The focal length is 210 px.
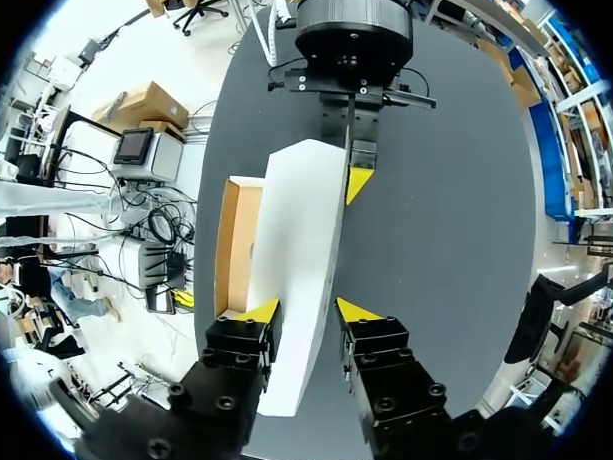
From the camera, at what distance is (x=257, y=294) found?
140 millimetres

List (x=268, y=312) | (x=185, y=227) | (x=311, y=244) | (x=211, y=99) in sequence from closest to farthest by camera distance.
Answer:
(x=268, y=312) < (x=311, y=244) < (x=185, y=227) < (x=211, y=99)

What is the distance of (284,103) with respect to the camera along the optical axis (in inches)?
11.25

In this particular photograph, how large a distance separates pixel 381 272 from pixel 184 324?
1295mm

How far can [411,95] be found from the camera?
129mm

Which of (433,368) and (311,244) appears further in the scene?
(433,368)

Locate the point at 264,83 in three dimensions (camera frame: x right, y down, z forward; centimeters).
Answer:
(-7.2, -24.6, 28.7)

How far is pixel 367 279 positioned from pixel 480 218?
0.234 m

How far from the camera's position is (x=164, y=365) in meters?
1.088

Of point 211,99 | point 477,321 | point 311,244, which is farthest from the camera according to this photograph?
point 211,99

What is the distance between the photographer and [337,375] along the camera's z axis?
0.936ft

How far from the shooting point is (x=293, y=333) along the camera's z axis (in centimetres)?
12.8

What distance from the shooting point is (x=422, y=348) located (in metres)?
0.278

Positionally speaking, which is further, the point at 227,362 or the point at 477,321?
the point at 477,321

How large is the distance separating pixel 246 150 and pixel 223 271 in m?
0.178

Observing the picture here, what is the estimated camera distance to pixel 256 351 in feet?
0.238

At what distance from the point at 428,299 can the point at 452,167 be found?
0.218m

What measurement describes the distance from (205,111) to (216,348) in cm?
139.5

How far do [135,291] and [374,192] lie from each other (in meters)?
1.644

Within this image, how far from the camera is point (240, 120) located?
11.36 inches

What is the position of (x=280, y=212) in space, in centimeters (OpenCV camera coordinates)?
(-1.6, -1.1, 13.3)

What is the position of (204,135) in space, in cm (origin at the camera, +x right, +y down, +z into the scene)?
(-57.9, -53.2, 100.6)

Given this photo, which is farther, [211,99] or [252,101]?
[211,99]
